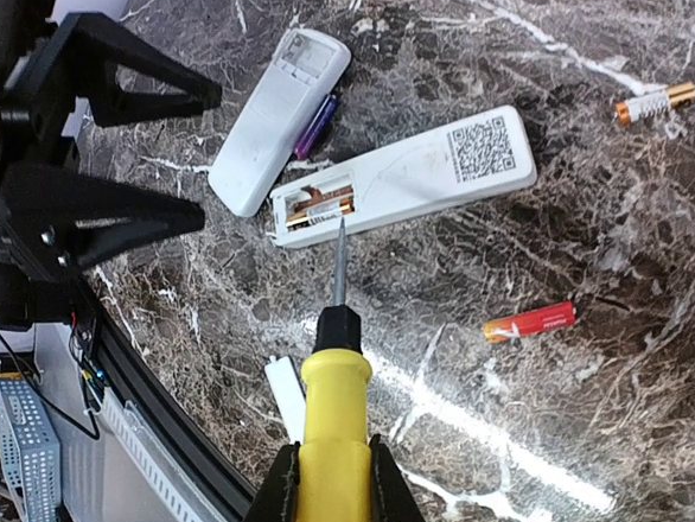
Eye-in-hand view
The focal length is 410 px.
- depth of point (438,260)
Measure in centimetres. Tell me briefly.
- From the lens, point (438,260) is about 20.3 centimetres away.
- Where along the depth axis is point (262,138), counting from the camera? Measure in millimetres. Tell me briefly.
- Along the camera's viewing axis, point (262,138) is 250 millimetres out.
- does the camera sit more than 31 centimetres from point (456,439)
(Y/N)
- N
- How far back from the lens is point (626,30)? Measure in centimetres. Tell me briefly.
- The distance from the camera to point (626,30) is 14.7 centimetres.
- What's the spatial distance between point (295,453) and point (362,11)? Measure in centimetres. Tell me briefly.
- The segment joining point (295,453) and point (362,11) has a length of 25.8 centimetres.
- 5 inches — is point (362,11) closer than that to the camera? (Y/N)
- N
